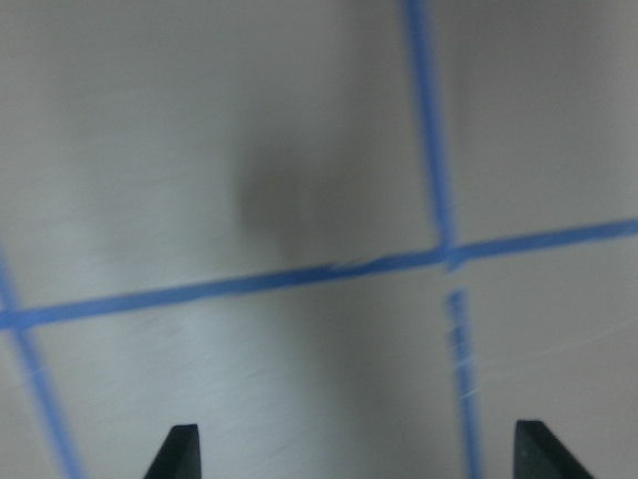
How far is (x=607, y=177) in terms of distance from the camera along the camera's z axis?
0.28 meters

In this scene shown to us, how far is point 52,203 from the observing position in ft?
0.86

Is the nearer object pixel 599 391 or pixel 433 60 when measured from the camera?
pixel 433 60

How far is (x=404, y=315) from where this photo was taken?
295 mm

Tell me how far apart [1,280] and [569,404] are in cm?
34.0

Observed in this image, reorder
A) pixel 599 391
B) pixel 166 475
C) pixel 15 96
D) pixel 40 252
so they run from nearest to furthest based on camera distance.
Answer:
1. pixel 166 475
2. pixel 15 96
3. pixel 40 252
4. pixel 599 391

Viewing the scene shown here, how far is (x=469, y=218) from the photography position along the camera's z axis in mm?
280

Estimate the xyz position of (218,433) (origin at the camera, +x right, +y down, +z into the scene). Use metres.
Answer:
(-0.061, 0.118, 0.310)

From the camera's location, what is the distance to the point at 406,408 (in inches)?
12.34

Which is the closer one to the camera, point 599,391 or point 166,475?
point 166,475

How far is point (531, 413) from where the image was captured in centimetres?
32.1

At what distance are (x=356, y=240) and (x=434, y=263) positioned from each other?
46 millimetres

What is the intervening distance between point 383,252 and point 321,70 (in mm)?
100

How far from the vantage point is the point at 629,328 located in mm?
308

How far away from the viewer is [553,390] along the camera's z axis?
31.7 cm

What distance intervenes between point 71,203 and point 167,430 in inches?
5.71

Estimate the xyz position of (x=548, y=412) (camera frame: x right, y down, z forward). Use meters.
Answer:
(0.144, 0.109, 0.322)

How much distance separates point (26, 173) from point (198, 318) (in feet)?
0.38

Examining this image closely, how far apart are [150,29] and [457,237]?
0.615 feet

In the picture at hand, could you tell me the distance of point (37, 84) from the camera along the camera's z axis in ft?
0.81

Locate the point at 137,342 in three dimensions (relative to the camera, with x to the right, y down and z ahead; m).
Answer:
(-0.102, 0.058, 0.290)

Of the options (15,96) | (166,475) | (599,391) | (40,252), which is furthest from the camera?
(599,391)
